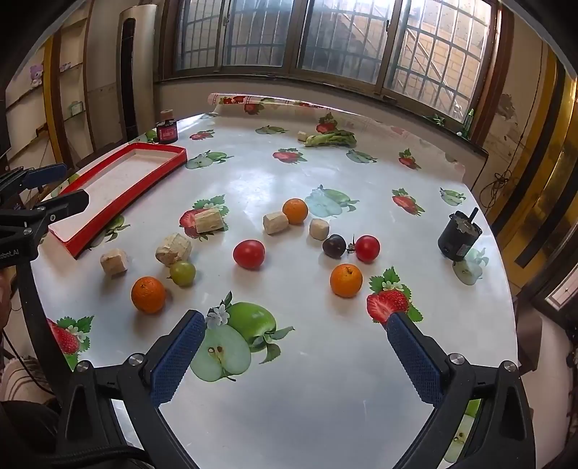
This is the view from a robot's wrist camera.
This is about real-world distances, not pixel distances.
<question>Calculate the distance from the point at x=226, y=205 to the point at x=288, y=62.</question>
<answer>Best guess: 58.8 in.</answer>
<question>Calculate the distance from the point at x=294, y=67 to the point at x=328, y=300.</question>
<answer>Best guess: 63.3 in.</answer>
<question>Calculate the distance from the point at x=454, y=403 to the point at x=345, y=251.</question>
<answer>Best guess: 9.7 in.</answer>
